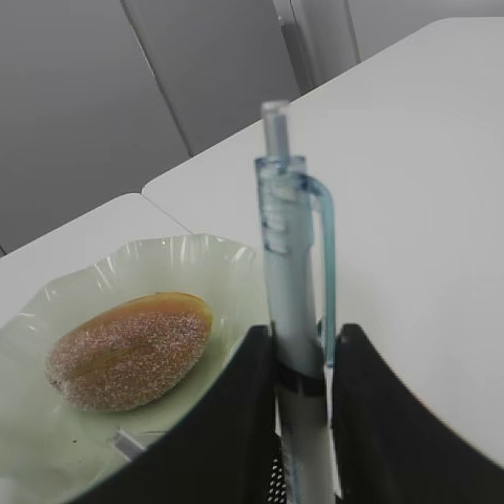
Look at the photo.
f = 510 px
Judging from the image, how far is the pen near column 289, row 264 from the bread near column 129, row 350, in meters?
0.254 meters.

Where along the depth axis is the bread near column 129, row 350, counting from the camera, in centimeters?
32.4 centimeters.

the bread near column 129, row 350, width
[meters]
0.065 meters.

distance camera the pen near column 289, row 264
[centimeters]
10.4 centimeters.

